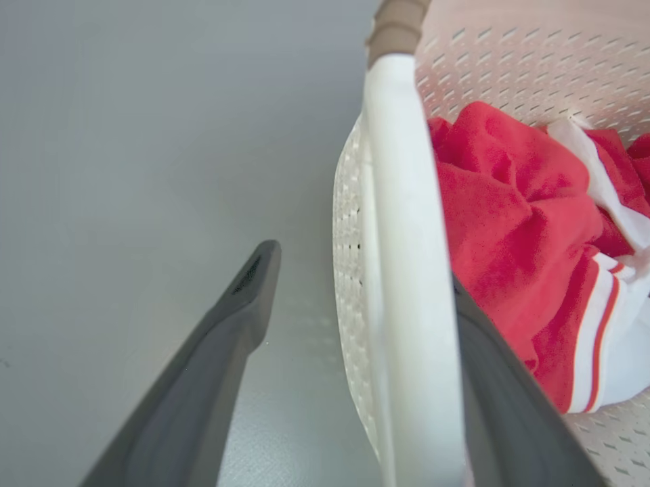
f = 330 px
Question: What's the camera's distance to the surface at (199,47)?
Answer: 20.9 centimeters

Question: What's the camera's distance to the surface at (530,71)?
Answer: 15.8 centimeters

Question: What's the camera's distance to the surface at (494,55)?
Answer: 14.7 centimeters

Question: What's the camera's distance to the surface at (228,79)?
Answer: 20.9 centimeters

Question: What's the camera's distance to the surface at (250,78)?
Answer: 21.0 centimeters

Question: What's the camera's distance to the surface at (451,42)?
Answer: 13.5 centimeters

